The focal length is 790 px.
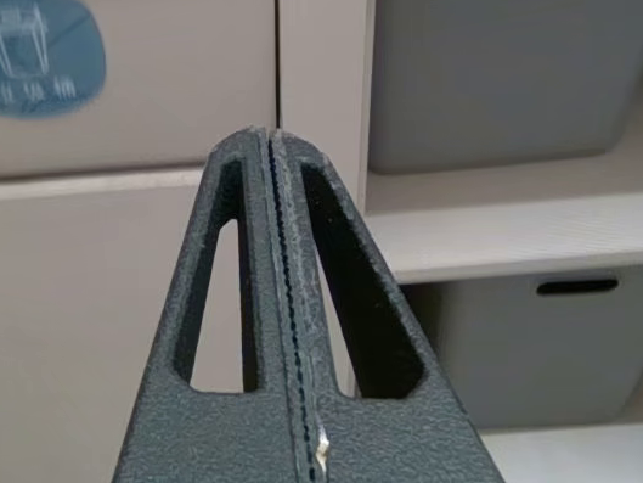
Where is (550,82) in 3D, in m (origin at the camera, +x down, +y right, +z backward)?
(-0.130, 0.182, -0.666)

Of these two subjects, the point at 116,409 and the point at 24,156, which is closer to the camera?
the point at 24,156

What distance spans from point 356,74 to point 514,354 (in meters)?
0.488

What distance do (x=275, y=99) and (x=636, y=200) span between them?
352 millimetres

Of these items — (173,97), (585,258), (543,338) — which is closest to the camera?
(173,97)

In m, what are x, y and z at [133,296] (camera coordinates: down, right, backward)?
(0.042, -0.144, -0.594)

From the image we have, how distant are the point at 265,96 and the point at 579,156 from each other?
347mm

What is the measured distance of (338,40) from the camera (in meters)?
0.476

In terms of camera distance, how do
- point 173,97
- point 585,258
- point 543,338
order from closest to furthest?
1. point 173,97
2. point 585,258
3. point 543,338

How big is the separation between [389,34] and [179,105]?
192 mm

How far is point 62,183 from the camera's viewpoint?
521 millimetres

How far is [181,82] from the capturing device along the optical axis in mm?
488

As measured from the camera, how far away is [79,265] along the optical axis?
0.566 meters

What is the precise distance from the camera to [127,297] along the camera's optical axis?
59.5cm

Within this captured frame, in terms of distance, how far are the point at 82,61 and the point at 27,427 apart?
373mm

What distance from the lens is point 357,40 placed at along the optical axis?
0.478 metres

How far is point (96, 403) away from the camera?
678 millimetres

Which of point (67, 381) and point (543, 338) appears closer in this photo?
point (67, 381)

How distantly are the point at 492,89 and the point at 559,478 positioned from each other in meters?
0.513

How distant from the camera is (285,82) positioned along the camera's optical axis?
48.8 cm

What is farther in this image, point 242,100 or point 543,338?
point 543,338

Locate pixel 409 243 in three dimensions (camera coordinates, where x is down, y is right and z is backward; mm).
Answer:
(1, 68, -656)

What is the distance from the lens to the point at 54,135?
50.2 cm
